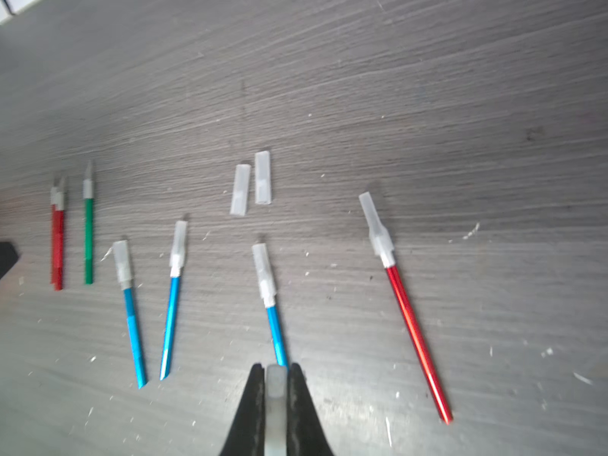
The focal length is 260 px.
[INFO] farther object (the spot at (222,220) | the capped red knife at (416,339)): The spot at (222,220).
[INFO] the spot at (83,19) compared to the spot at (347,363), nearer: The spot at (347,363).
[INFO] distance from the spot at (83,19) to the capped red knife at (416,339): 50.8 cm.
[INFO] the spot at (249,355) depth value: 21.7 cm.
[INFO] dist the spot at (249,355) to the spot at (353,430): 9.5 cm.
